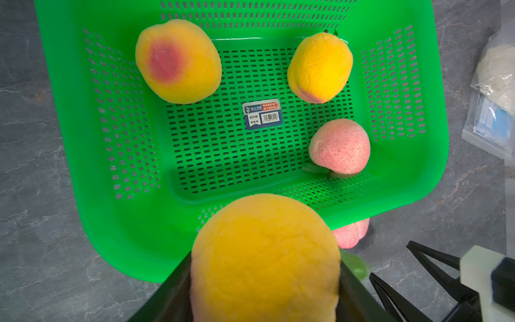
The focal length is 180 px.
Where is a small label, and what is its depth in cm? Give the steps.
Pixel: (261, 112)
Edge pixels: (244, 117), (281, 111)
Apparent span = √((281 - 244)² + (117 - 111)²) = 37 px
Actual span ≈ 5.4 cm
Depth = focal length · actual span / apparent span = 180 · 5.4 / 37 = 26.3 cm
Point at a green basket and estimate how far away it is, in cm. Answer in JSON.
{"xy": [163, 161], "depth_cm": 21.7}
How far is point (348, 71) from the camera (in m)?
0.210
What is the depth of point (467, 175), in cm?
38.0
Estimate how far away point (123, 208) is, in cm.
14.3
